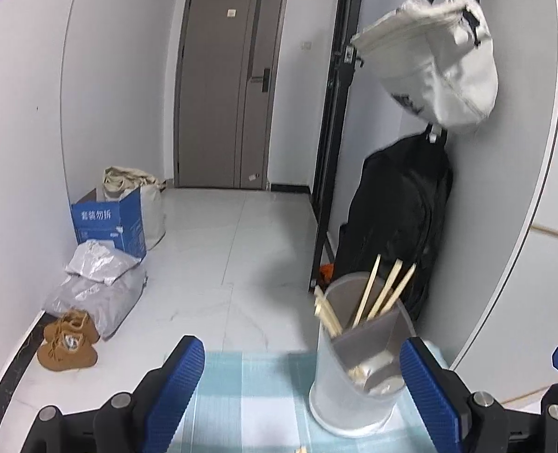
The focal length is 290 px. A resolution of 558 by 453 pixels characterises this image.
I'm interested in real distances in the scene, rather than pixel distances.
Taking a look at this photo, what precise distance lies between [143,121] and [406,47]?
6.572 feet

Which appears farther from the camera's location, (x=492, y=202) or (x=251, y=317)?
(x=251, y=317)

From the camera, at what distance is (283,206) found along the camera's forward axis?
228.3 cm

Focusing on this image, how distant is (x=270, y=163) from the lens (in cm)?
249.6

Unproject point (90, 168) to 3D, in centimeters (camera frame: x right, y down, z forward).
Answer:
(-98.1, -33.8, 125.3)

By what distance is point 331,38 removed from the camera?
6.604 feet

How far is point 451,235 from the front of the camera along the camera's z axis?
488 millimetres

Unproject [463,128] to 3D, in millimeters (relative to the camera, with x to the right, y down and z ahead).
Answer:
(284, -168, 369)

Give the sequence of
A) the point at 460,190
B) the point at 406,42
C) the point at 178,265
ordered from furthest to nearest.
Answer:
the point at 178,265, the point at 460,190, the point at 406,42

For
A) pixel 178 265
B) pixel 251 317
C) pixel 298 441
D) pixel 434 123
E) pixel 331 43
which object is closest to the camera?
pixel 298 441

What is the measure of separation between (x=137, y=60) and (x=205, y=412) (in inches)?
80.64

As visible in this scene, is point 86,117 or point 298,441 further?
point 86,117

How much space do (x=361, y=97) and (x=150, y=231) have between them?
126.6cm

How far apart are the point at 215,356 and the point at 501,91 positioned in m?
0.63

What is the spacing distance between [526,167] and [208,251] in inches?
57.72

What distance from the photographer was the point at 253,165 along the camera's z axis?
250.4 cm

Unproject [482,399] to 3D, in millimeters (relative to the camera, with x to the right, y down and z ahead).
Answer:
(61, 50, 58)

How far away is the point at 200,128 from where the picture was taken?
2.36 metres

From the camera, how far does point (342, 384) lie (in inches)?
9.57

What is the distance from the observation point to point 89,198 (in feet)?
4.06

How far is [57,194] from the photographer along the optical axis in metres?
0.97

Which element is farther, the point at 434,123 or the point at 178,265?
the point at 178,265

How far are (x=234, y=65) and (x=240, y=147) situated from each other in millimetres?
742
